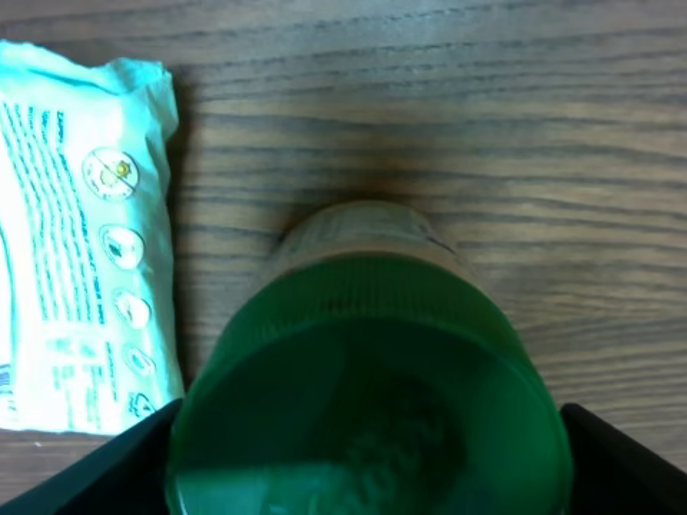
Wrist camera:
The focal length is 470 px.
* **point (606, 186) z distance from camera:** 14.0 centimeters
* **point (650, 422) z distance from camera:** 16.4 centimeters
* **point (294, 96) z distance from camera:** 13.7 centimeters
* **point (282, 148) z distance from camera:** 14.2 centimeters
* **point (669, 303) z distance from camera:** 15.0 centimeters
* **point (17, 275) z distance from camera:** 13.3 centimeters
